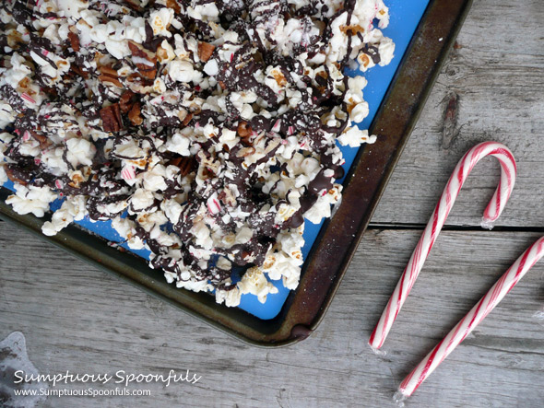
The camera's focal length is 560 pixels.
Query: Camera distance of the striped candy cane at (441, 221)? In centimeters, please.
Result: 32.0 cm
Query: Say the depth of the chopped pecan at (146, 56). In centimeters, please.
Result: 28.2 cm
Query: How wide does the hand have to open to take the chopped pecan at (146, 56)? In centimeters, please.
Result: 1.1 cm
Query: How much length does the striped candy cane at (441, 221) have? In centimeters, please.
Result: 13.8 cm
